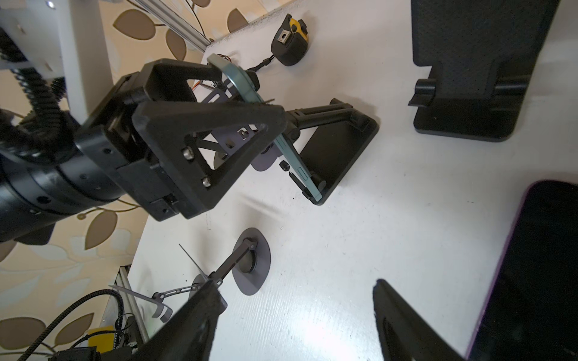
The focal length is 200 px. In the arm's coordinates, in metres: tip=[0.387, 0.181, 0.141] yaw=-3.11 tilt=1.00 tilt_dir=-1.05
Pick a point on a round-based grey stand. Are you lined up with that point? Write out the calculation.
Round-based grey stand: at (250, 281)
Where the gripper would land if it went straight down: (375, 273)
Offset right in the image ≈ -0.180 m
Offset up in the image ≈ -0.015 m
Image right, in the arm's axes = (cos(yaw), sin(yaw)) = (cos(-3.11), sin(-3.11)) = (-1.000, -0.032)
Image up, in the arm's axes = (-sin(yaw), cos(yaw)) = (0.032, -1.000)
Move = offset right × image right + offset up × image up = -0.180 × (-1.000, -0.032) + (-0.015) × (0.032, -1.000) = (0.180, 0.021) m
Goal = tip + move = (0.387, 0.181) + (0.180, 0.021) = (0.567, 0.202) m
Distance to move = √(0.180² + 0.021²) = 0.181 m
Lined up (within 0.02 m)? 0.181 ≥ 0.02, so no
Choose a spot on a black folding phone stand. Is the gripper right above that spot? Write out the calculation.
Black folding phone stand: at (478, 40)
Where the gripper would land if it went straight down: (375, 273)
Offset right in the image ≈ 0.104 m
Offset up in the image ≈ 0.134 m
Image right, in the arm's axes = (cos(yaw), sin(yaw)) = (cos(-3.11), sin(-3.11)) = (-1.000, -0.032)
Image up, in the arm's axes = (-sin(yaw), cos(yaw)) = (0.032, -1.000)
Move = offset right × image right + offset up × image up = 0.104 × (-1.000, -0.032) + 0.134 × (0.032, -1.000) = (-0.100, -0.137) m
Goal = tip + move = (0.387, 0.181) + (-0.100, -0.137) = (0.287, 0.044) m
Distance to move = √((-0.100)² + (-0.137)²) = 0.170 m
Lined up (within 0.02 m)? 0.170 ≥ 0.02, so no
